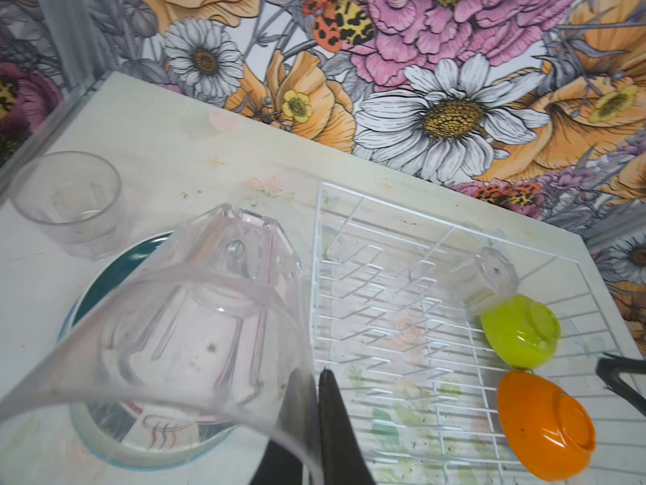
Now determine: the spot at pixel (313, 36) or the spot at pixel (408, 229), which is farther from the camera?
The spot at pixel (408, 229).
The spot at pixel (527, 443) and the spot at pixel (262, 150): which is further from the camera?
The spot at pixel (262, 150).
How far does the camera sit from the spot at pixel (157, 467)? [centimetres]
22.7cm.
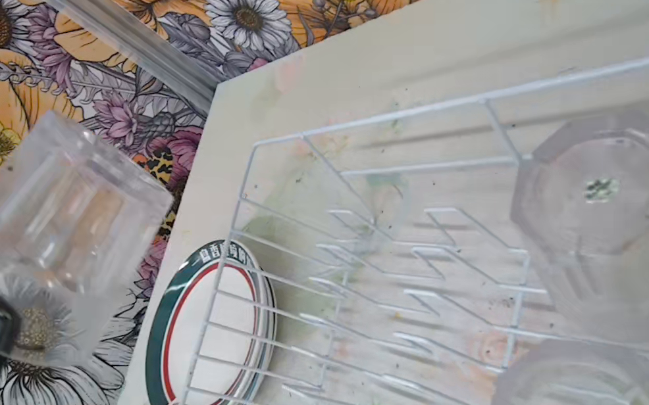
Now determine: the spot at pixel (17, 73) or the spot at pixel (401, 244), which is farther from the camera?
The spot at pixel (17, 73).
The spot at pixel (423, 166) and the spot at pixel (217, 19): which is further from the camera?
The spot at pixel (217, 19).
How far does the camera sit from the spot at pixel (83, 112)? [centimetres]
67.1cm.
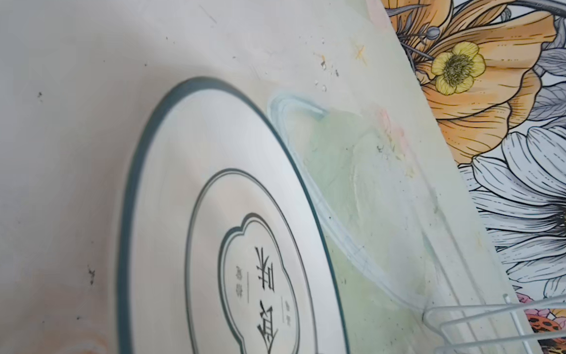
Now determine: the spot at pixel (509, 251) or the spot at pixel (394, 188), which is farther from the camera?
The spot at pixel (509, 251).
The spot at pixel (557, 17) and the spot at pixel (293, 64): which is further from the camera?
The spot at pixel (557, 17).
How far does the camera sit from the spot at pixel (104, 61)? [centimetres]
14.1cm.
